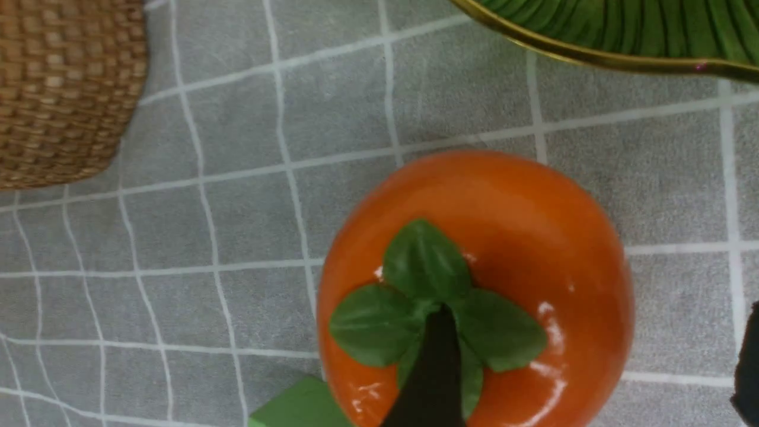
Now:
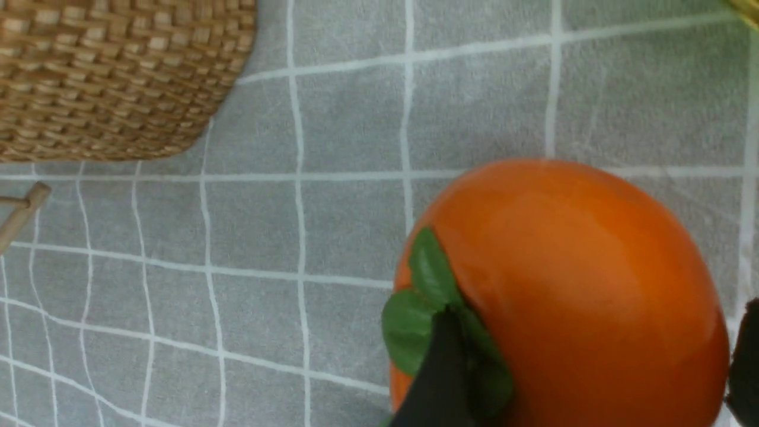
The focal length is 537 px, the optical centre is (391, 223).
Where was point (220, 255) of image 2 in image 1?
[146, 259]
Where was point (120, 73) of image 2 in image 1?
[23, 112]
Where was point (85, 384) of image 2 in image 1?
[49, 394]
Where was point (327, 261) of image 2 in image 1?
[237, 250]
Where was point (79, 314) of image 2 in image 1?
[33, 332]
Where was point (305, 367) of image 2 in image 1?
[232, 346]
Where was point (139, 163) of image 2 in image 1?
[66, 187]
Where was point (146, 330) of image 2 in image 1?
[95, 336]
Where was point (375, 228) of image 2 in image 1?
[270, 216]
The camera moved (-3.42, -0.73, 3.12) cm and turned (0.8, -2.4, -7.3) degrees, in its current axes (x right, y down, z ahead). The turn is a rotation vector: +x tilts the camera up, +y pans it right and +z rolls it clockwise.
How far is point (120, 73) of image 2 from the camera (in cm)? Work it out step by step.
Same point in image 1: (23, 112)
Lens distortion: small
Corrected for the turn = (23, 112) rotated by (-0.8, 2.4, 7.3) degrees = (72, 80)
Disparity in x = 72 − 120 = -48 px
Pixels from centre = 72 − 391 = -319 px
Depth = (focal length × move right − pixels from centre × move ahead) / disparity = (537 × (-3.42) − (-319) × 3.12) / (-48) = (-1836.54 − (-995.28)) / (-48) = -841.26 / (-48) = 17.5 cm
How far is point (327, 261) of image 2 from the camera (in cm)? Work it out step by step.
Same point in image 1: (237, 250)
Lens distortion: small
Corrected for the turn = (237, 250) rotated by (-0.8, 2.4, 7.3) degrees = (258, 239)
Disparity in x = 258 − 327 = -69 px
Pixels from centre = 258 − 391 = -133 px
Depth = (focal length × move right − pixels from centre × move ahead) / disparity = (537 × (-3.42) − (-133) × 3.12) / (-69) = (-1836.54 − (-414.96)) / (-69) = -1421.58 / (-69) = 20.6 cm
